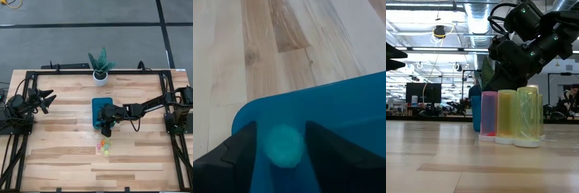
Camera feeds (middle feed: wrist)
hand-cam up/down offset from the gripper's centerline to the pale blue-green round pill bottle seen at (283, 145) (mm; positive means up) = -4
